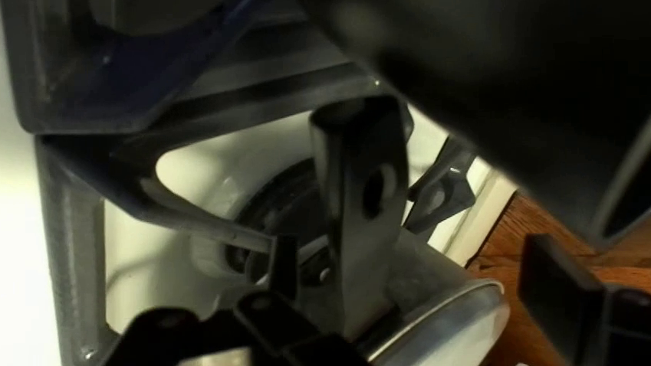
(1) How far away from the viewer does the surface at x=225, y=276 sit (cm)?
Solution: 30.3 cm
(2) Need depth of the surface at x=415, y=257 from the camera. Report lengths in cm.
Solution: 23.0 cm
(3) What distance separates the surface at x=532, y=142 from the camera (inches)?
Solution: 3.1 in
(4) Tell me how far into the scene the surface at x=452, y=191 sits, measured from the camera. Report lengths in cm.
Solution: 36.1 cm
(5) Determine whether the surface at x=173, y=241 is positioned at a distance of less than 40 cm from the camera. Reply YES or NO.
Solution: YES
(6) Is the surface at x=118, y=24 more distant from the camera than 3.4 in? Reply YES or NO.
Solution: YES
